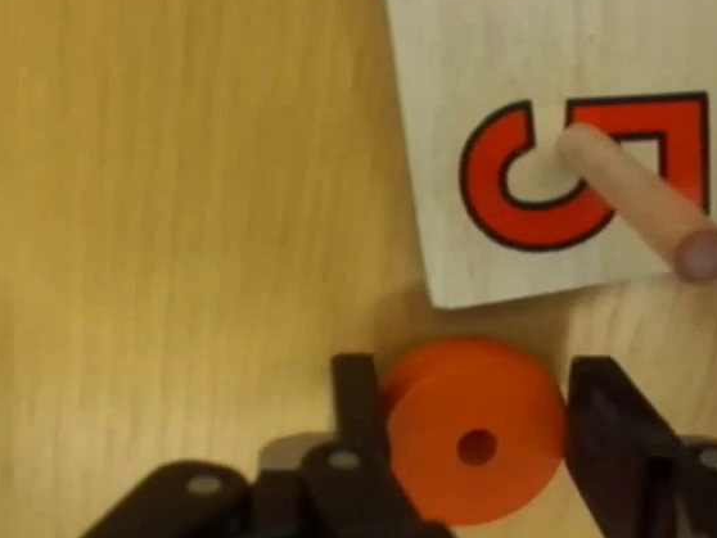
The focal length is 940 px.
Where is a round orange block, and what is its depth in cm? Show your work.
Position in the image: (470, 396)
Edges: (466, 339), (488, 521)
Apparent span = √((488 − 466)² + (521 − 339)²) = 183 px
Real span ≈ 3.5 cm
Depth = focal length × real span / apparent span = 940 × 3.5 / 183 = 18.0 cm
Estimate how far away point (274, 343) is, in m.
0.175
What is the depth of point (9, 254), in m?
0.168
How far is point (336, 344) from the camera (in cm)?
17.6
